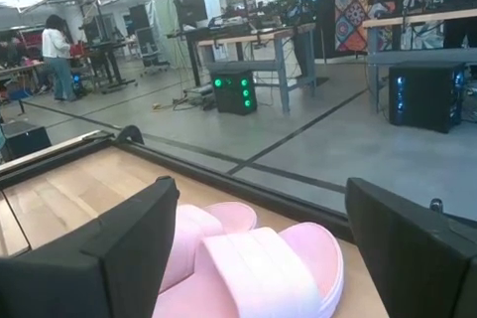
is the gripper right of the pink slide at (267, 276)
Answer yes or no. No
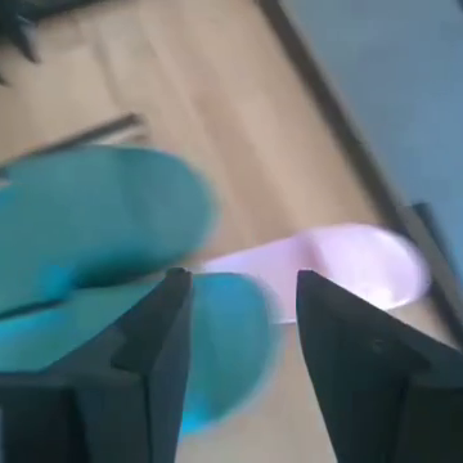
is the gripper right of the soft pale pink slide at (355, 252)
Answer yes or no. No
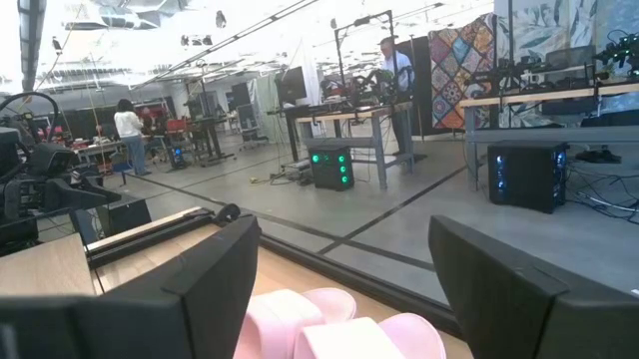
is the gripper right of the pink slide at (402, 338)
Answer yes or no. No
